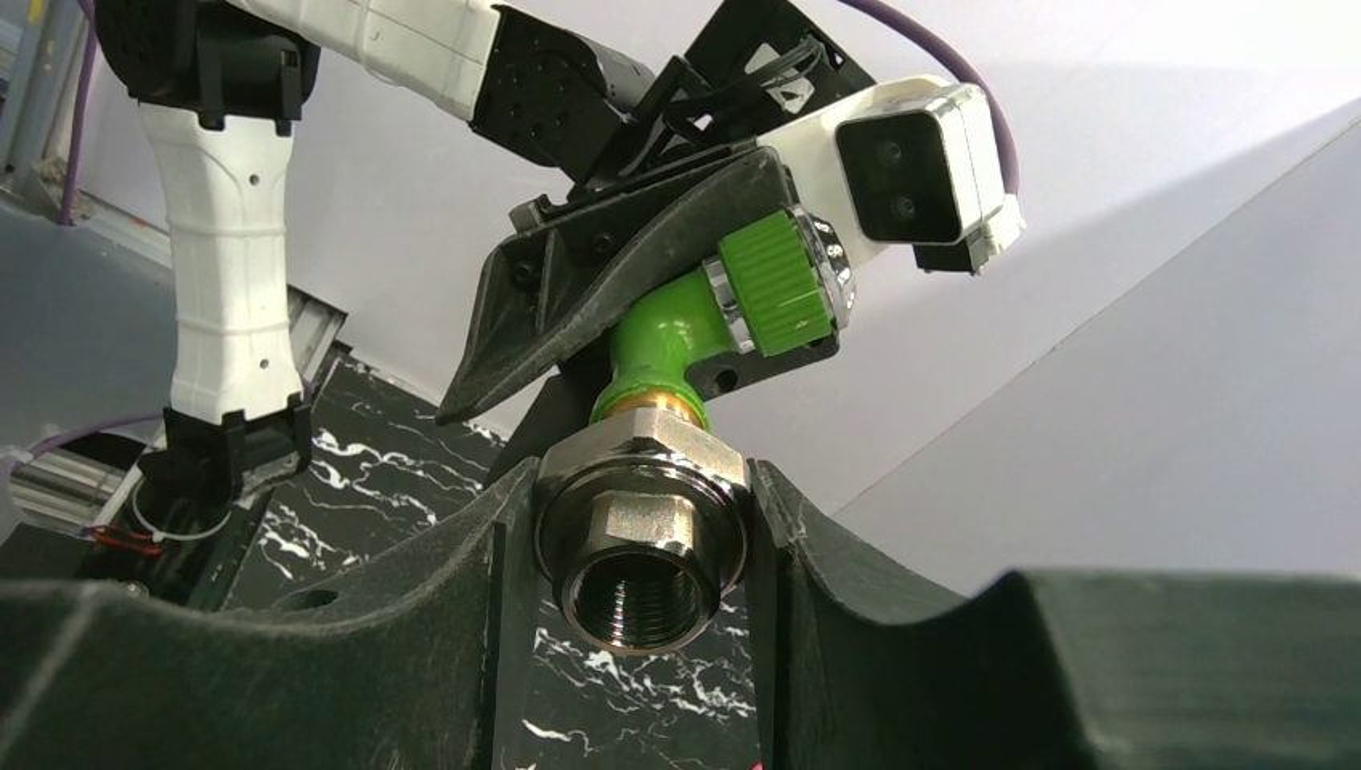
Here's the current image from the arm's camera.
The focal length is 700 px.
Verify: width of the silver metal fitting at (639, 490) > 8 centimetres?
no
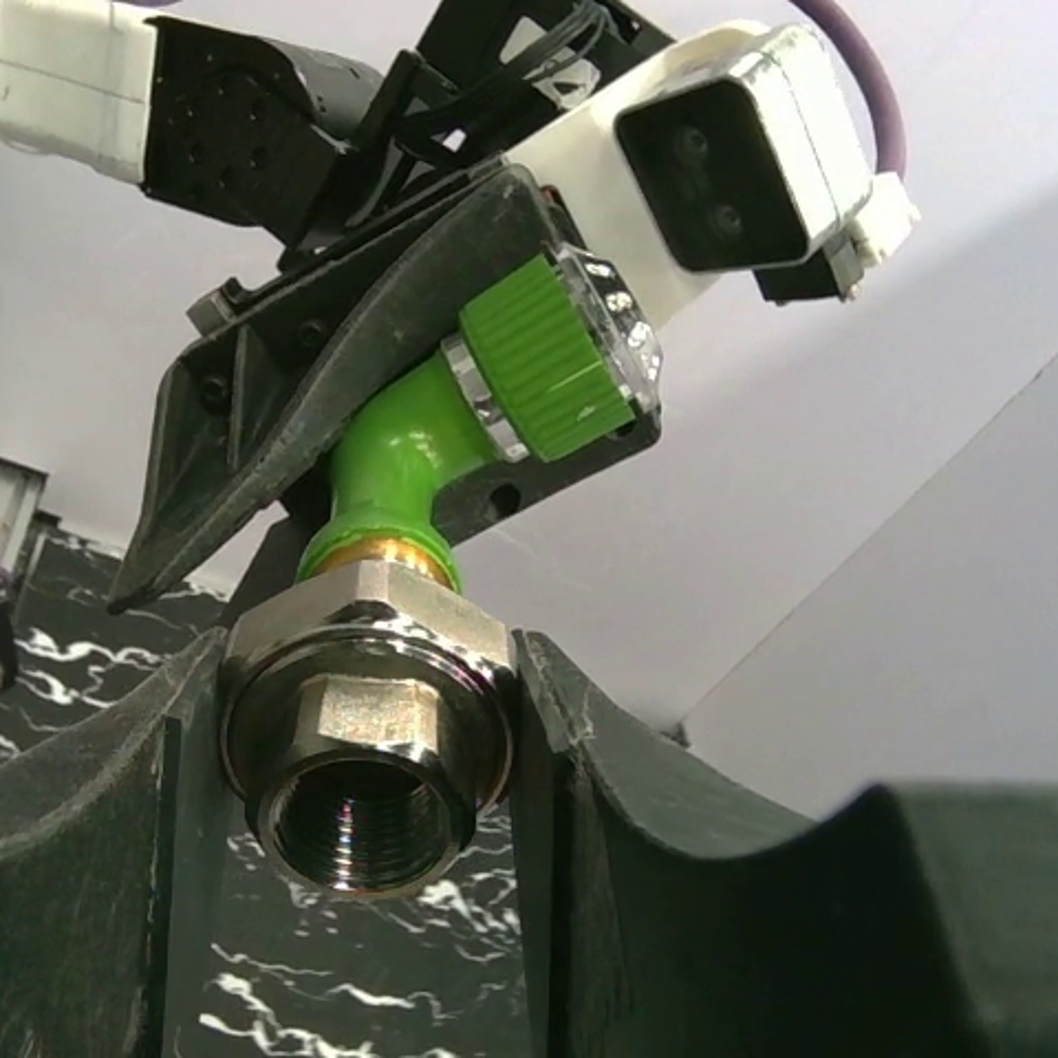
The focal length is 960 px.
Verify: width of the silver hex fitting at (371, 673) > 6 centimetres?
no
